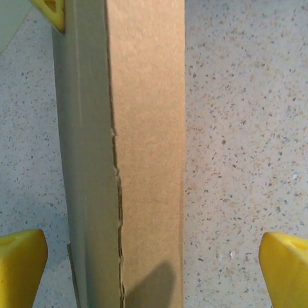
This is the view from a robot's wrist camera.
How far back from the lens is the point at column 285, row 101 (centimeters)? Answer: 21.2 cm
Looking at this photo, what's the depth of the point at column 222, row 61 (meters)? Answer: 0.234 m
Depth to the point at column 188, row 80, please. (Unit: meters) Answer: 0.240 m
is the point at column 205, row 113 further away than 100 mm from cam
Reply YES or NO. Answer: YES
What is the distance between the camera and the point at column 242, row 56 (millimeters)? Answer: 229 mm
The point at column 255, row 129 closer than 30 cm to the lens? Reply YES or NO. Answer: YES
